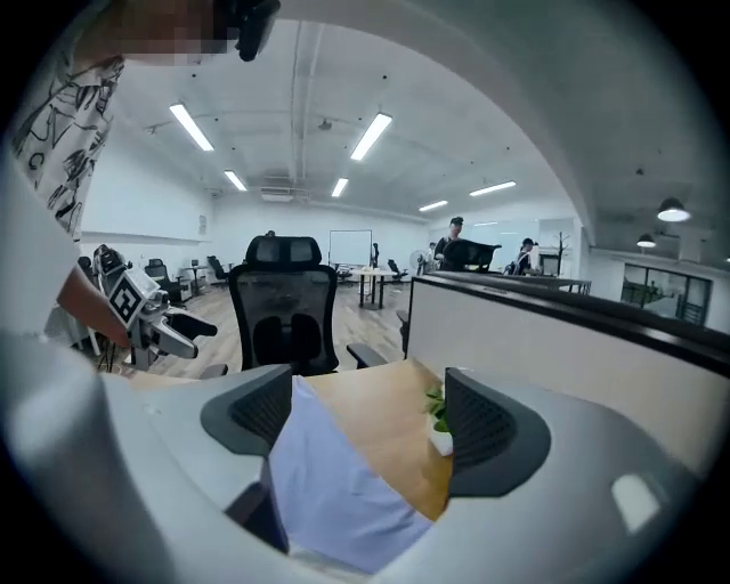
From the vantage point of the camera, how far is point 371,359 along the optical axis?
0.614 meters

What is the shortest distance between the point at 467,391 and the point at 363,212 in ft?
20.152

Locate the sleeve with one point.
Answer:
(341, 489)

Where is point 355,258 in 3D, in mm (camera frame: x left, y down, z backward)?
(252, -678, -4281)

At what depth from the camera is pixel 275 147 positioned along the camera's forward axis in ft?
9.400

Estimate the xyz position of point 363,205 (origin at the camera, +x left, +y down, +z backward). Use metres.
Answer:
(0.070, -2.739, -5.623)

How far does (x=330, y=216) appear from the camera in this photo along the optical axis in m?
5.395

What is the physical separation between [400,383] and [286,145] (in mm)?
4381

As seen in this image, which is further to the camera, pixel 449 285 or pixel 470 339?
pixel 449 285

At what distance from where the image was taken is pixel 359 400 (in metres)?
0.320

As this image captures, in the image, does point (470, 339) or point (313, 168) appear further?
point (313, 168)

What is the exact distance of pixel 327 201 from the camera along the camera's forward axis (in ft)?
17.512

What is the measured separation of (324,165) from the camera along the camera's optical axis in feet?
12.962

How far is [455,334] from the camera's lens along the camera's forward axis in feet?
1.135

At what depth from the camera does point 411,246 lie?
6.095 m

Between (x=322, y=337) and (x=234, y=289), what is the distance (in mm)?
478

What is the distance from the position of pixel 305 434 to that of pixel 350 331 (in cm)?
222.3

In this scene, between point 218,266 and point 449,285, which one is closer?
point 449,285
